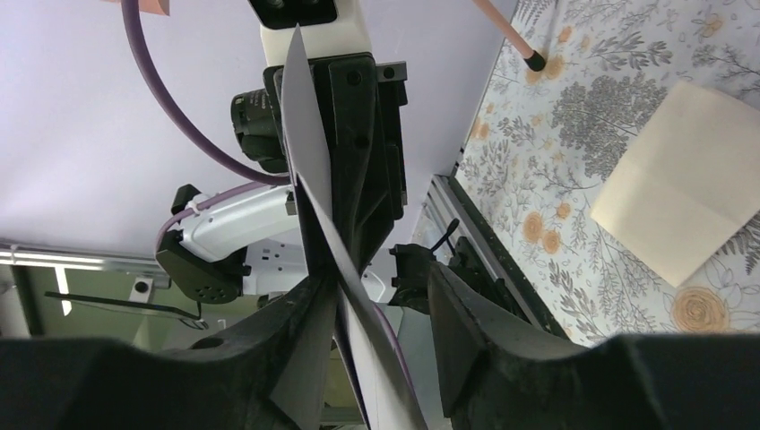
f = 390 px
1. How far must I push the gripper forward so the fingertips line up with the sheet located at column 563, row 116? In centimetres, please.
30.7 centimetres more.
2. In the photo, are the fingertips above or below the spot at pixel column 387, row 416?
In the photo, the fingertips are above the spot at pixel column 387, row 416.
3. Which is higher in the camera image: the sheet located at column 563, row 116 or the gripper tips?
In the camera image, the sheet located at column 563, row 116 appears higher than the gripper tips.
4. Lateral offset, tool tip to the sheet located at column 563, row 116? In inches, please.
Just about 8.5 inches to the right.
